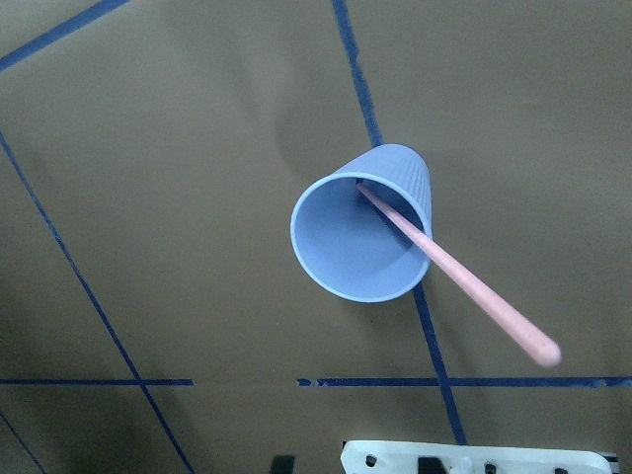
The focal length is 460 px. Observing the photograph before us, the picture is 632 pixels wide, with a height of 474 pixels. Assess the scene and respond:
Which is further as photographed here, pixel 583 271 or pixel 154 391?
pixel 154 391

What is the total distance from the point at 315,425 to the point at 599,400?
0.28 meters

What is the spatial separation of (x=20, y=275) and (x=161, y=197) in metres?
0.29

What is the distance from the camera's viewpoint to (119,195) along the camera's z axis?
46.5 cm

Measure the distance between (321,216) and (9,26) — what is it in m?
0.36

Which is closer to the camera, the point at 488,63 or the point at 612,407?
the point at 488,63

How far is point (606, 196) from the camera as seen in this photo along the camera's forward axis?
0.993ft

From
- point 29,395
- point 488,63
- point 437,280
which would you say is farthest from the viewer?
point 29,395

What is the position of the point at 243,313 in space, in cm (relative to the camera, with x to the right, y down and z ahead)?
(-7.7, 8.2, 47.8)

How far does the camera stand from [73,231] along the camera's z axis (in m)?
0.52

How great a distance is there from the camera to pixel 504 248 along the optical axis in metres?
0.34

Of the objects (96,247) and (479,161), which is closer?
(479,161)

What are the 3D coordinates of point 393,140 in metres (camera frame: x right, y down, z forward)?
(0.056, -0.070, 0.338)

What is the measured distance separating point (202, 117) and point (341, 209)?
0.507ft

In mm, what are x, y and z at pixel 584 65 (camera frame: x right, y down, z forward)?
(161, -103, 275)

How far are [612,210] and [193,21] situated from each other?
0.33 m

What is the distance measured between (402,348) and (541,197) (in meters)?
0.18

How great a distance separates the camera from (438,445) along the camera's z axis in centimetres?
45.9

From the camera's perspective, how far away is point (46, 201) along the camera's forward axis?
0.51 m

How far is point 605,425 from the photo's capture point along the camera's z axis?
14.98 inches

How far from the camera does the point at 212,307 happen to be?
490mm

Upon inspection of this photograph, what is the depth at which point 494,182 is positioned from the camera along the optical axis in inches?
12.81

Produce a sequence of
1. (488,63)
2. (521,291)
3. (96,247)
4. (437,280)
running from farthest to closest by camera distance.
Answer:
(96,247)
(437,280)
(521,291)
(488,63)
